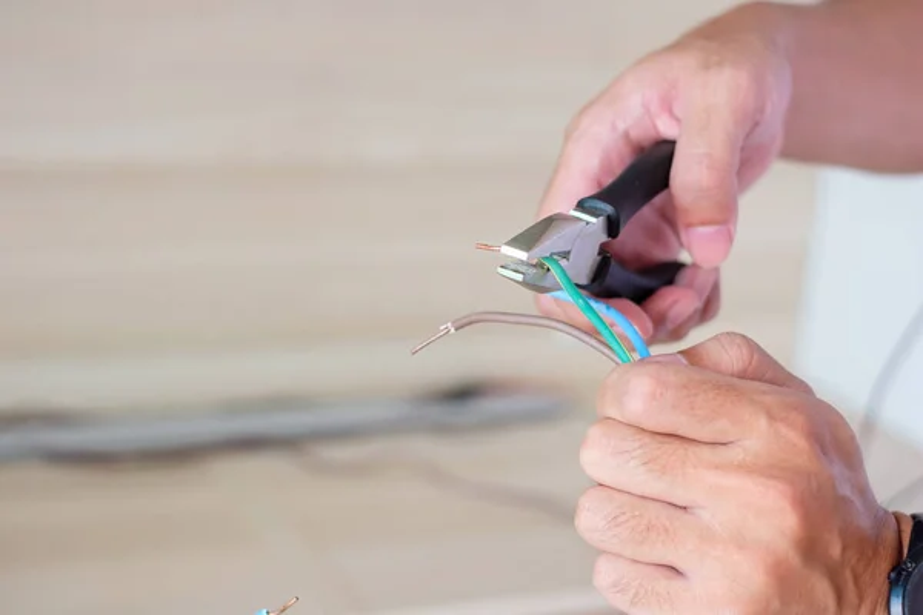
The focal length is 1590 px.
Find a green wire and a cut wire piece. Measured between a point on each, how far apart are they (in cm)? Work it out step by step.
Green wire: at (586, 308), depth ~ 54.7 cm
Cut wire piece: at (519, 322), depth ~ 56.4 cm
Gap in the image plane ~ 2.3 cm
Depth gap = 56.4 - 54.7 = 1.7 cm
Total distance = sqrt(gap in the image plane**2 + depth gap**2) = sqrt(2.3**2 + 1.7**2) = 2.9 cm
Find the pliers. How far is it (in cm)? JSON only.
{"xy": [593, 234], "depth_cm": 58.0}
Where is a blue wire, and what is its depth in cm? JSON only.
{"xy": [616, 320], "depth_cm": 59.2}
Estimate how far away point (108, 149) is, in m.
0.830
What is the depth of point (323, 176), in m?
0.881
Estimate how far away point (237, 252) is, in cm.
87.6
